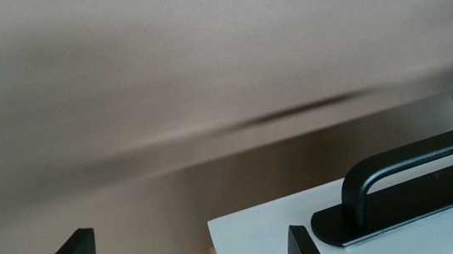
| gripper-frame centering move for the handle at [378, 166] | 10.1 centimetres to the right and 2.9 centimetres up |
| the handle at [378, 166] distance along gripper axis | 1.8 centimetres |
